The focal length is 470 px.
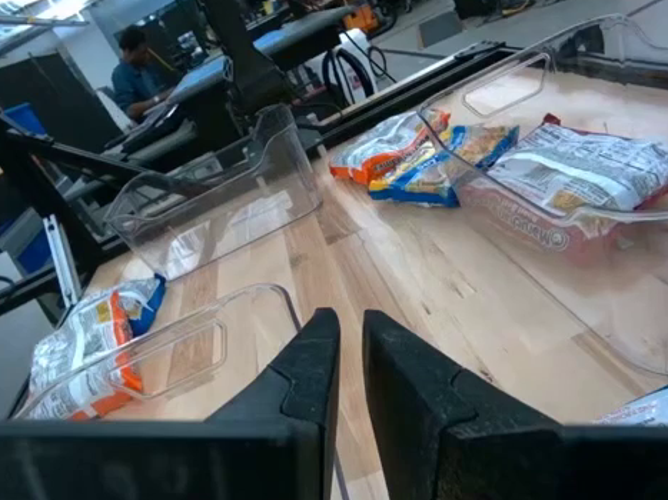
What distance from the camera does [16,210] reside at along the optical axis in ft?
11.08

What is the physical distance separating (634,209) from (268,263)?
353 millimetres

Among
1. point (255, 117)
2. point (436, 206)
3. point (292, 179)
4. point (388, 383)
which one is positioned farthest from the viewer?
point (255, 117)

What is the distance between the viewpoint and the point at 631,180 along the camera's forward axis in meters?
0.32

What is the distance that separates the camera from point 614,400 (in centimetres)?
22.9

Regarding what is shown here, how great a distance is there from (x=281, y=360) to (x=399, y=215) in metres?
0.42

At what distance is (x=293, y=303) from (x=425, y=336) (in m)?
0.16

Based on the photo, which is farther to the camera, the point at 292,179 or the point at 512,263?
the point at 292,179

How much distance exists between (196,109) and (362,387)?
100.0cm

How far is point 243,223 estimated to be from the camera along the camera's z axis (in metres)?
0.65

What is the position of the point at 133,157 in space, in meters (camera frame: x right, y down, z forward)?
(-0.532, -0.244, 1.192)

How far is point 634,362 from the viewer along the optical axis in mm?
244

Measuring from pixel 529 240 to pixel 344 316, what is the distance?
157 millimetres

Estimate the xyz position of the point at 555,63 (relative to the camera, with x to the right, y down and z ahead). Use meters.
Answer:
(0.292, -0.246, 0.620)

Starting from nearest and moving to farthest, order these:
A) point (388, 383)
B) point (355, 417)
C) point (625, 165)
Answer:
1. point (388, 383)
2. point (355, 417)
3. point (625, 165)

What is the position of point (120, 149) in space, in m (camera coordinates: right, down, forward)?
(-0.612, -0.289, 1.286)

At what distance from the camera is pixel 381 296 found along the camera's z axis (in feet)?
1.27

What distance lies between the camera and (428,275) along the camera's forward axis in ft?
1.26

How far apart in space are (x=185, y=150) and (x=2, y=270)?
2.14 metres

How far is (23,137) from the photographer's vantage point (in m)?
0.70

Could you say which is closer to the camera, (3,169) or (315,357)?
(315,357)

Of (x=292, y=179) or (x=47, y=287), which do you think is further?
(x=47, y=287)

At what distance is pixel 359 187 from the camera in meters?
0.59
